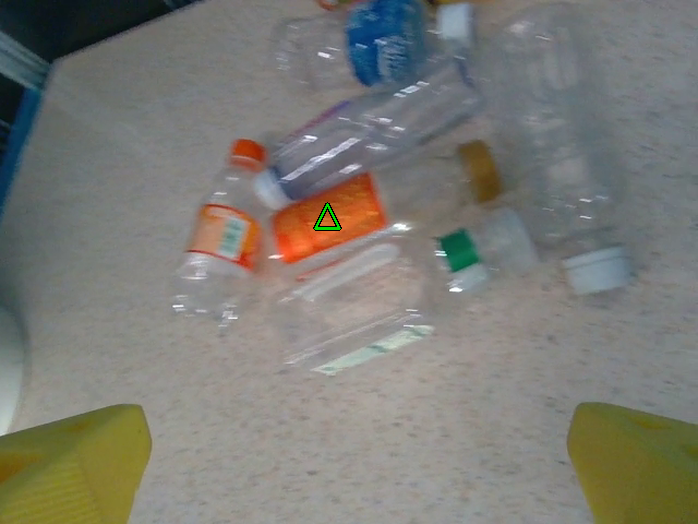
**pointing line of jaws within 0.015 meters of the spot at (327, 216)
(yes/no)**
No.

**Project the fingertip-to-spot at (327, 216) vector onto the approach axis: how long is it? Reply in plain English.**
Ignoring sideways offset, the spot at (327, 216) is ahead of the fingertips along the gripper's pointing direction by 0.193 meters.

